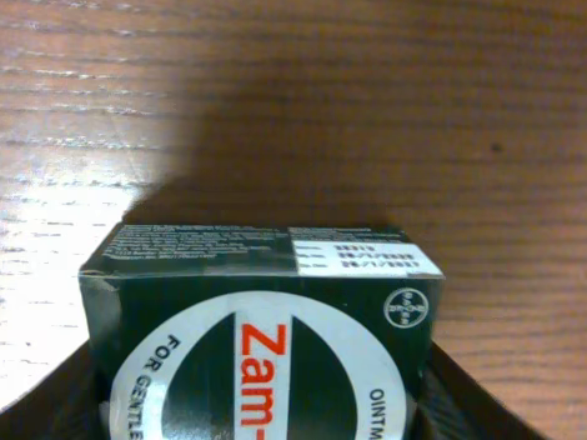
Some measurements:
In end-effector terms, how much left/right and up/down until the tool tip points at the dark green Zam-Buk box @ <260, 325>, in centimeters? No need to be exact.
Answer: left by 0 cm; up by 3 cm
How far from the camera would you say the dark green Zam-Buk box @ <260, 325> is, in centimeters? No need to be exact.
Answer: 6 cm
